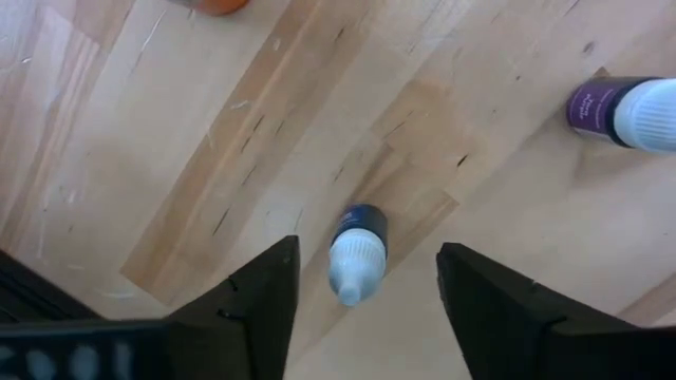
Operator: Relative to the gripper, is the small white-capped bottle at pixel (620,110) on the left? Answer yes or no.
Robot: no
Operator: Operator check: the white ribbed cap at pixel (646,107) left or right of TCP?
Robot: right
